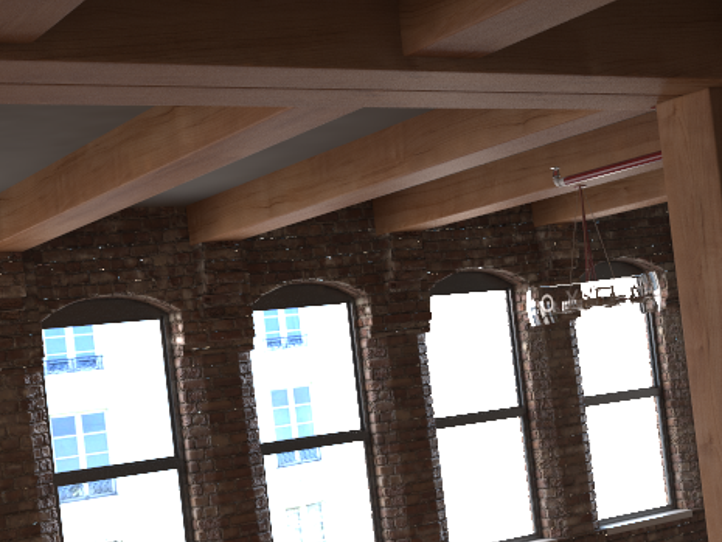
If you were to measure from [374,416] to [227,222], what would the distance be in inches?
80.6

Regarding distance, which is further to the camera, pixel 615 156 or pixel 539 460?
pixel 539 460

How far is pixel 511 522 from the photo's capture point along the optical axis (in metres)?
10.6

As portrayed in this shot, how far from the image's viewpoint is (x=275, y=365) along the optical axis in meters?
9.71

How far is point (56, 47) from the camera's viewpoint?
374 centimetres

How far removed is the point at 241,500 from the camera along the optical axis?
924 centimetres

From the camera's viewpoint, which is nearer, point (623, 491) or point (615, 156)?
point (615, 156)

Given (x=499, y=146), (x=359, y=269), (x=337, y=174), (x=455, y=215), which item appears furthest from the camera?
(x=359, y=269)

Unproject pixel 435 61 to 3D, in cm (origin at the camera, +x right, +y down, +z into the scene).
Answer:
(24, -66, 439)

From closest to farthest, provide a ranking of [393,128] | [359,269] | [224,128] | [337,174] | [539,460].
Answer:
[224,128] < [393,128] < [337,174] < [359,269] < [539,460]

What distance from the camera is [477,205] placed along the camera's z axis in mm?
8935

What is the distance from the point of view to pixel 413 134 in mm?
6902

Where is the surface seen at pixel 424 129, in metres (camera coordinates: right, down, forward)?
(0.32, -0.70, 6.82)

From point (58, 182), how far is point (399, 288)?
11.4ft

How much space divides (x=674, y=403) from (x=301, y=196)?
4886 millimetres

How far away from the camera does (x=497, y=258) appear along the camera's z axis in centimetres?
1054

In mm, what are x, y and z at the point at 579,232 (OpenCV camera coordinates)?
(1759, -311, 11004)

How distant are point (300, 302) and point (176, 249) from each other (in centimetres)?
109

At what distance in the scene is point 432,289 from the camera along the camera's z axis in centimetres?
1043

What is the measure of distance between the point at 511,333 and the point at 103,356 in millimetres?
3358

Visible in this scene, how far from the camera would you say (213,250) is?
29.9 ft

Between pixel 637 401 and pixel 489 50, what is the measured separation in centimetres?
749

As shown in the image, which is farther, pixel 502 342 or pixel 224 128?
pixel 502 342
